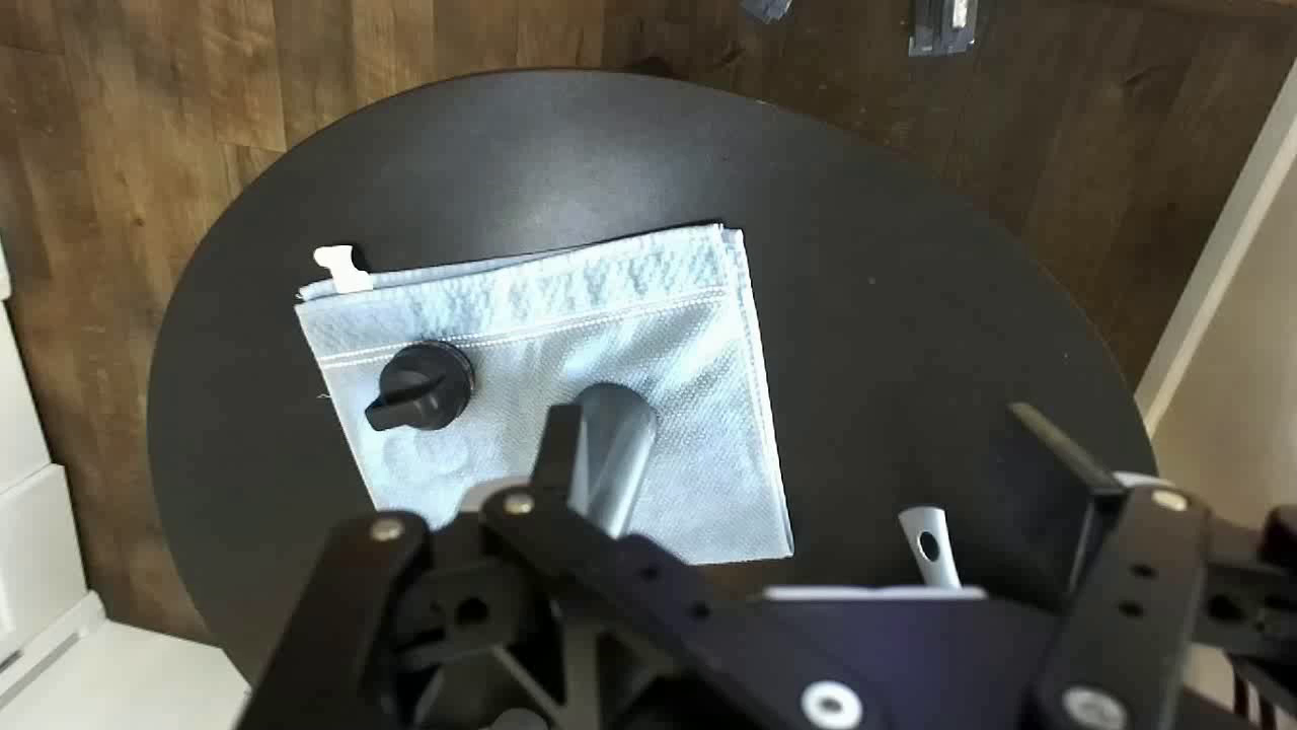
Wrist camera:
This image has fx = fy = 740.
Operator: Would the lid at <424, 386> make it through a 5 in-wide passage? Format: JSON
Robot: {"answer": true}
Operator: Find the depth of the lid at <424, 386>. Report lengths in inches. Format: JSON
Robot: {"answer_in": 22.8}
